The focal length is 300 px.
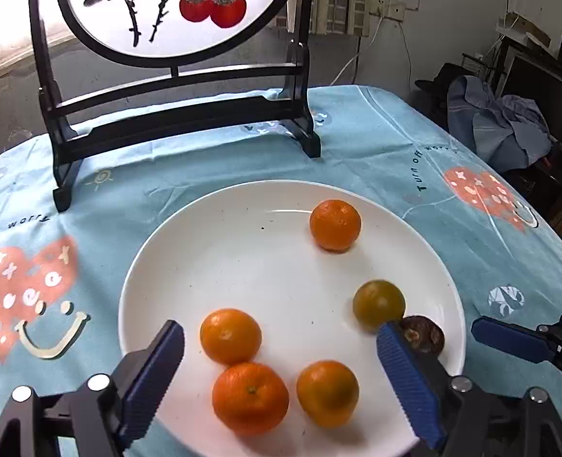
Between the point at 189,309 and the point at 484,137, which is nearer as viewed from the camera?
the point at 189,309

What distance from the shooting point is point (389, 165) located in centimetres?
37.7

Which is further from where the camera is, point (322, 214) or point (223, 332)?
point (322, 214)

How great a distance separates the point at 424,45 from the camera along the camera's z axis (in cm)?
100.9

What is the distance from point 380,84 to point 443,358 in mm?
1175

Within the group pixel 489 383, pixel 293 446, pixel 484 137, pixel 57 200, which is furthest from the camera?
pixel 484 137

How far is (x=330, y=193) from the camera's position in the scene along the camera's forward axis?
290mm

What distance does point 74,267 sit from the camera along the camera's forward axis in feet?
0.758

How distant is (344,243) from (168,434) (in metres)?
0.205

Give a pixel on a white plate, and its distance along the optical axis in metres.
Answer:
(231, 266), 0.247 metres

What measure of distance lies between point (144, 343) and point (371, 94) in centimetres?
62.0

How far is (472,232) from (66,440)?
1.400 ft

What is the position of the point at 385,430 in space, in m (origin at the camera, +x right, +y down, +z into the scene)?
(0.067, 0.126, 0.147)

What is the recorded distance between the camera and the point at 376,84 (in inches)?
42.29

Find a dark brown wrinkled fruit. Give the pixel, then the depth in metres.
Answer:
(424,334), 0.181 metres

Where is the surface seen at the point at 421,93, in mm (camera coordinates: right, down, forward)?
(636, -621, 1145)

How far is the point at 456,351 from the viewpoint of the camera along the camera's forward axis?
0.562ft

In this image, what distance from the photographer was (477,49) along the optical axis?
100.7cm

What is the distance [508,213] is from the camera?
1.049 feet
